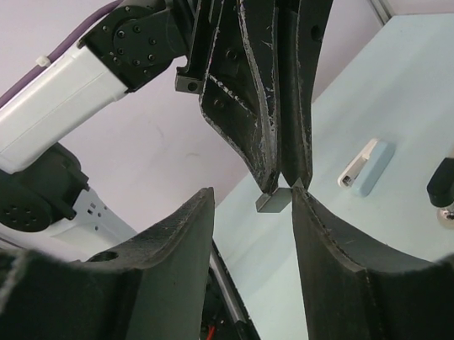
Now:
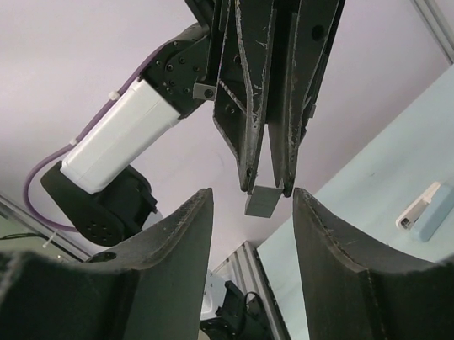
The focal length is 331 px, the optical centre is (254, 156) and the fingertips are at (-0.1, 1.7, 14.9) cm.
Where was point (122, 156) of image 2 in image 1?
[52, 131]
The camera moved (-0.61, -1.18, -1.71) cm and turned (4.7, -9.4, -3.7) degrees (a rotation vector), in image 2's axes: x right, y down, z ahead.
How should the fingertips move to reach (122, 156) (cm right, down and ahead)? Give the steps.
Same point in image 1: (52, 131)
Lens distortion: too large to triangulate
Depth ≈ 36.4 cm
Right of the camera ≈ -14.7 cm
Down from the camera ≈ -0.1 cm
Offset = (right, down, depth) − fingertips = (-14.7, -0.1, 36.4) − (-0.1, 1.7, 14.9) = (-14.6, -1.8, 21.5) cm
Between the fingers? no
